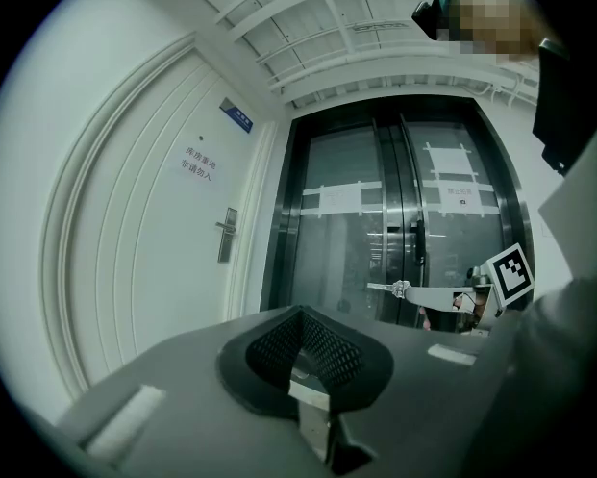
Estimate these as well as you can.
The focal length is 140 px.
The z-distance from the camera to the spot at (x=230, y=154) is 30.3in.
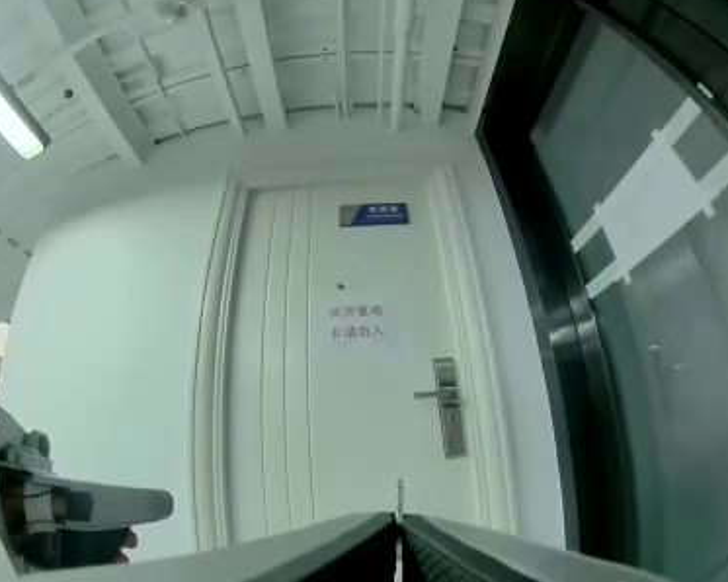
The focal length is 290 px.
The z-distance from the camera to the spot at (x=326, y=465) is 32.1in.
